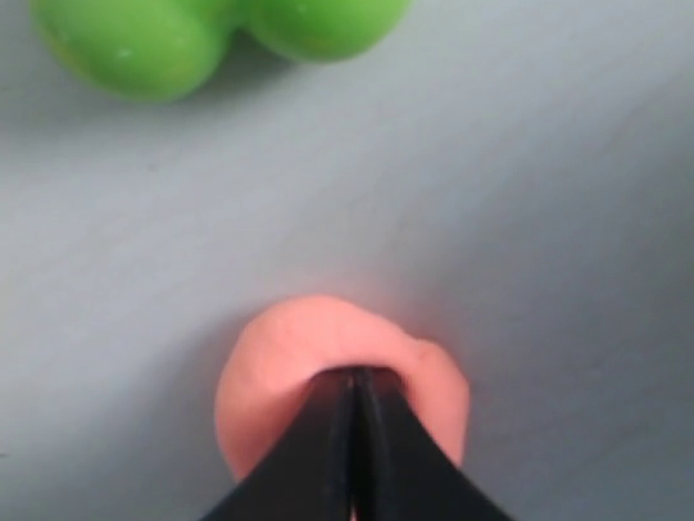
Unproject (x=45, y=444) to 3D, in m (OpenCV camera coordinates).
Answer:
(-0.066, 0.040, 0.141)

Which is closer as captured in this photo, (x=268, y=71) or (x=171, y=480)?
(x=268, y=71)

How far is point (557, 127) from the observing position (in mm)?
113

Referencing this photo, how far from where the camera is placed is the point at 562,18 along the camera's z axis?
0.351ft

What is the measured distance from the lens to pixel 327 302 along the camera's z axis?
12.2 centimetres

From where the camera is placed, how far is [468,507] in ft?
0.24

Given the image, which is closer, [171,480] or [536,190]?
[536,190]

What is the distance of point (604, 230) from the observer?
119 mm

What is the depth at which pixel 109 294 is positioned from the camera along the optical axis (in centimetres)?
12.8

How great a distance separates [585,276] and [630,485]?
0.05 metres

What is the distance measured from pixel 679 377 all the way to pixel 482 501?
7.4 cm

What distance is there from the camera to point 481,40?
0.357 feet

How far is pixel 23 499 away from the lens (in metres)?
0.15

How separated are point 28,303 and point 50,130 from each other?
3.6cm

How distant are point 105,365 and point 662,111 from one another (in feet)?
0.39

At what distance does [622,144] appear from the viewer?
0.11 m

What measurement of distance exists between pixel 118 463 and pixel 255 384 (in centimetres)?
4.9

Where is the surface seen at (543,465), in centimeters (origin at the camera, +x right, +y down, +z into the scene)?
(4.2, 4.4, 13.7)

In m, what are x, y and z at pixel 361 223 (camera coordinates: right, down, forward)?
(0.003, -0.007, 0.121)

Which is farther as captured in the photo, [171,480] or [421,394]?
[171,480]
